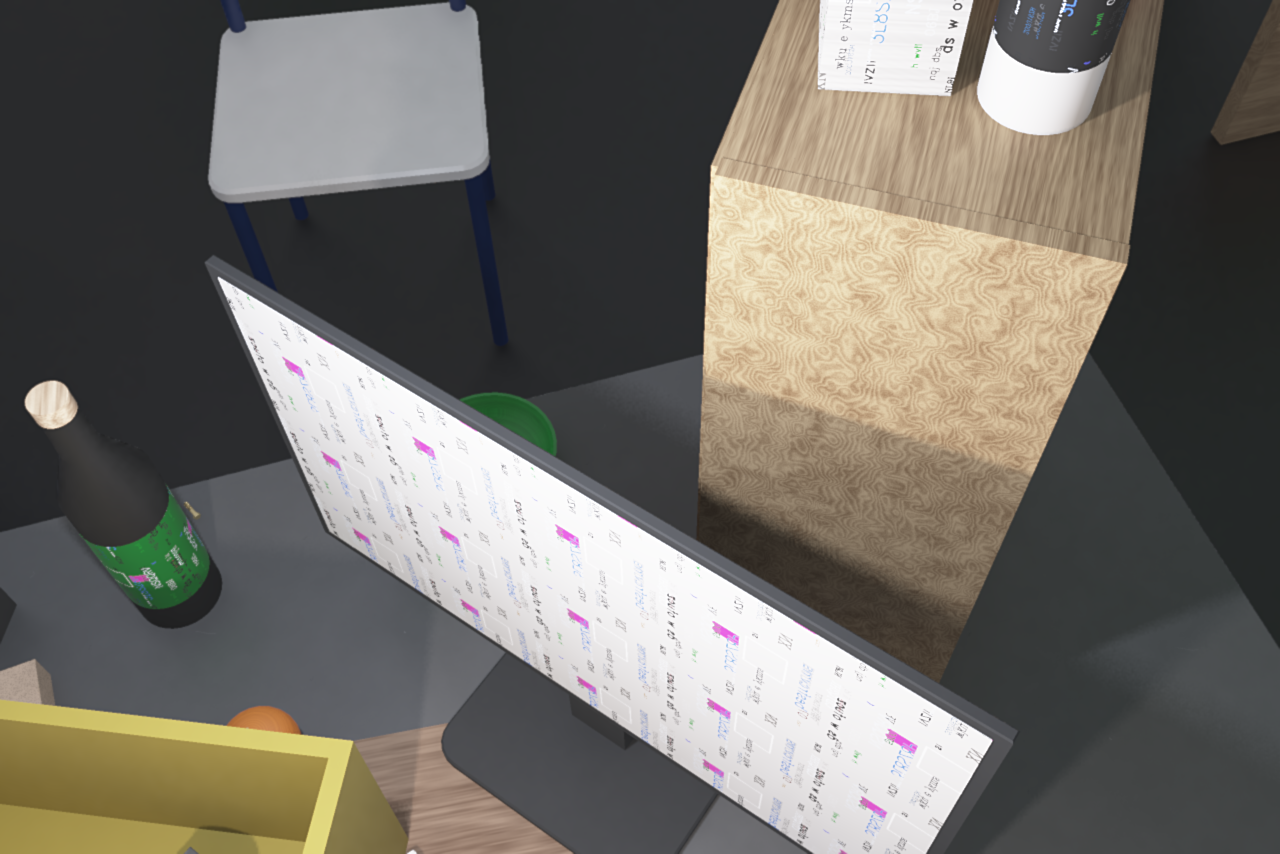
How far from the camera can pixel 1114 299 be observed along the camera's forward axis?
2.397 m

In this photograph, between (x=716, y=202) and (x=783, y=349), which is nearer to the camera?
(x=716, y=202)

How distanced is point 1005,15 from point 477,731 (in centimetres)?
70.9

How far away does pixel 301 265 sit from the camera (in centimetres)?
248.0

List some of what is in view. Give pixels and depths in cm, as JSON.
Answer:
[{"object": "bottle", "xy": [127, 515], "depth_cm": 98.1}]

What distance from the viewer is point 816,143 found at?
0.653 meters

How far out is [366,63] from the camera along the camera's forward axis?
2.119m

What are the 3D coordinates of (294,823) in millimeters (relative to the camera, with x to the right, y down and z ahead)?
(-267, 306, 974)

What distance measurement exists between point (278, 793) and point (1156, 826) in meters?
0.688

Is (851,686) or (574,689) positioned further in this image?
(574,689)

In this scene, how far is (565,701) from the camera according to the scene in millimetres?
1073

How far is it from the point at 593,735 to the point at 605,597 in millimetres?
300

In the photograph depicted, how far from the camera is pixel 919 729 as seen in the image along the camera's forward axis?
662 millimetres

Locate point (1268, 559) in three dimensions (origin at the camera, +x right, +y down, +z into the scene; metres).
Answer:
(1.036, 0.218, 2.078)

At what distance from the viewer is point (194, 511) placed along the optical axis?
1192 millimetres

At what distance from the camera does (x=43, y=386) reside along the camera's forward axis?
35.75 inches

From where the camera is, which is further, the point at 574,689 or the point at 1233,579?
the point at 1233,579

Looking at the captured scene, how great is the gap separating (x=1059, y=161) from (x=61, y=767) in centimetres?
80.0
